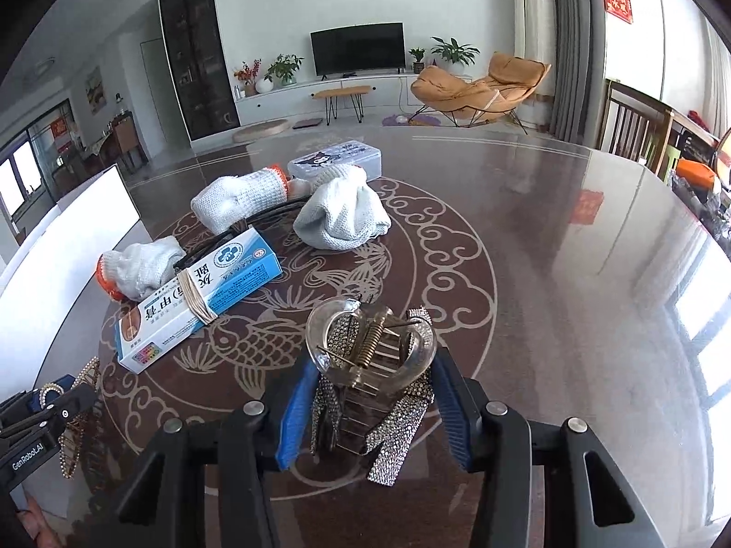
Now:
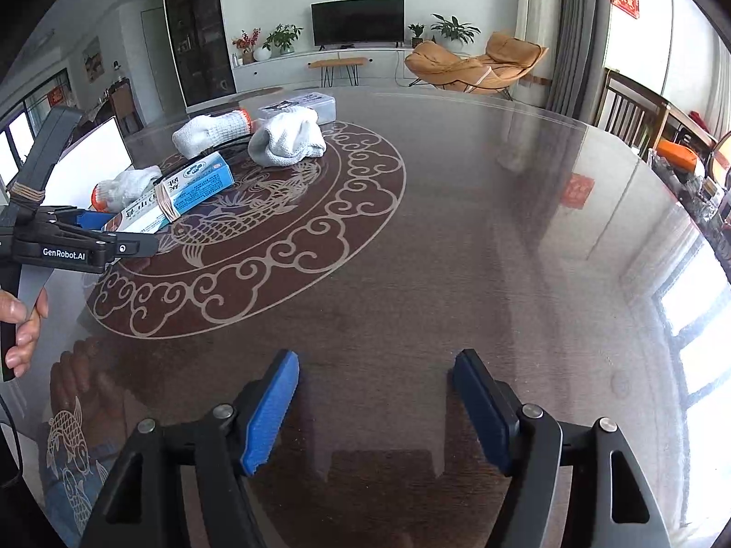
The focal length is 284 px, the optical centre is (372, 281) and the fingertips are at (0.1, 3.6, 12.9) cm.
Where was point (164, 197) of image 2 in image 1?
[195, 296]
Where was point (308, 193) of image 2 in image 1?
[387, 294]
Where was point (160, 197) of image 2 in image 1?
[189, 295]
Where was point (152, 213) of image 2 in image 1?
[182, 318]
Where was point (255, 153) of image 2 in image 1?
[304, 232]
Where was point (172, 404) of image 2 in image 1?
out of view
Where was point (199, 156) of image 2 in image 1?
[229, 232]
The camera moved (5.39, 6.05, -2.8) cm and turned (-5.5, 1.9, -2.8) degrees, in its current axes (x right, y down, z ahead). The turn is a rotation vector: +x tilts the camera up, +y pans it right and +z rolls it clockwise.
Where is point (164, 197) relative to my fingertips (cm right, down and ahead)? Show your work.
Match in image 1: (195, 296)
Lens distortion: too large to triangulate
Estimated depth ≈ 18.5 cm
Right of the camera ≈ -17.6 cm
Down from the camera ≈ -7.1 cm
From the fingertips = (right, down, depth) - fingertips = (-17.6, -7.1, 18.5) - (0.1, 3.6, 12.9) = (-17.7, -10.7, 5.6) cm
Would the fingertips close on that exact spot? no
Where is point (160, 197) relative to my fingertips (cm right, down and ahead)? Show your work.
Match in image 1: (189, 295)
Lens distortion: too large to triangulate
Estimated depth ≈ 18.6 cm
Right of the camera ≈ -18.2 cm
Down from the camera ≈ -7.2 cm
From the fingertips = (right, down, depth) - fingertips = (-18.2, -7.2, 18.6) - (0.1, 3.6, 12.9) = (-18.3, -10.8, 5.7) cm
Would the fingertips close on that exact spot? no
